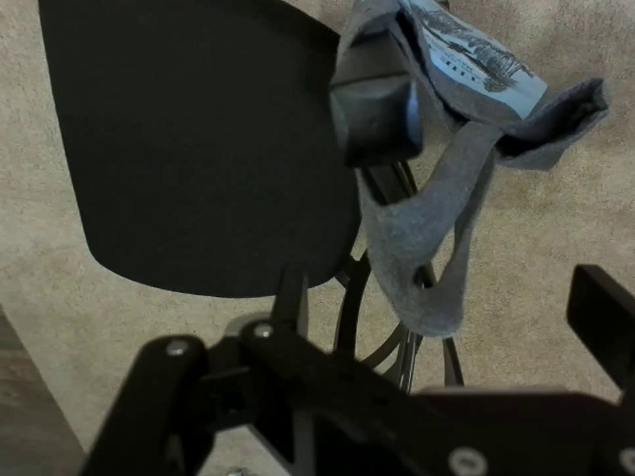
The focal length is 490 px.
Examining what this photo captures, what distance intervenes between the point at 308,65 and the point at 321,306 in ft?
2.79

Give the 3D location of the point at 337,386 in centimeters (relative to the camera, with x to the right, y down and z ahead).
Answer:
(0.4, 2.7, 8.8)

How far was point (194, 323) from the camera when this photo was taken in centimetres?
149.6

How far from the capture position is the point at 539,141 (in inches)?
14.24

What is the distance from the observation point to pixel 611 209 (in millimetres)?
972

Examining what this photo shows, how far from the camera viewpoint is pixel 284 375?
0.316 ft

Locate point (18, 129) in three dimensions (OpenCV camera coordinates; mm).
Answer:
(-782, -286, 1332)

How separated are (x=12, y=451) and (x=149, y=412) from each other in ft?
8.74

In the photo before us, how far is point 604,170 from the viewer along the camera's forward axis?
3.087 feet

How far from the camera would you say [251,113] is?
59.9cm

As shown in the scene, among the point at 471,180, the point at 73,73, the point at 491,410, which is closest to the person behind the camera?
the point at 491,410

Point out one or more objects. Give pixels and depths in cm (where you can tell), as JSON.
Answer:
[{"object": "chair post", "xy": [380, 125], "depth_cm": 13.6}, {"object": "gray tote bag", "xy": [474, 109]}]

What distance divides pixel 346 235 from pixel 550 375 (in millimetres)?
861

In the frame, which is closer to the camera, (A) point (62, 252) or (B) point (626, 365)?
(B) point (626, 365)

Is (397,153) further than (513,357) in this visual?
No

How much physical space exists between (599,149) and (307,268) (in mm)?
657

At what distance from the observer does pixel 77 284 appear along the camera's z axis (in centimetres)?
156.1

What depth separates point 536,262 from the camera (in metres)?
1.08
